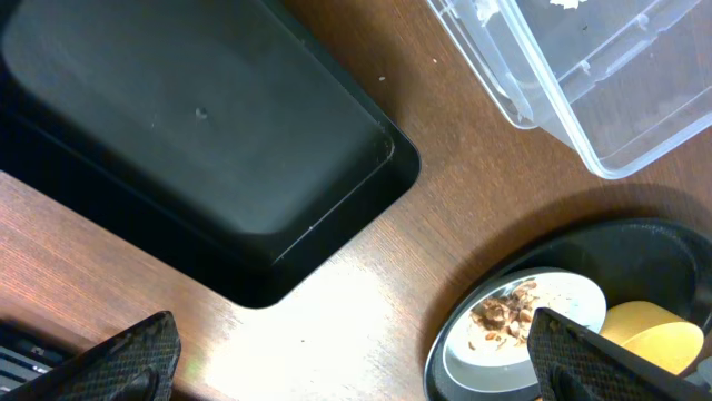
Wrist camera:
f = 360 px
[INFO] the black tray at x=191, y=126 horizontal side vs hand: left
[INFO] forward reach from the gripper tips to the black tray at x=191, y=126: 19cm
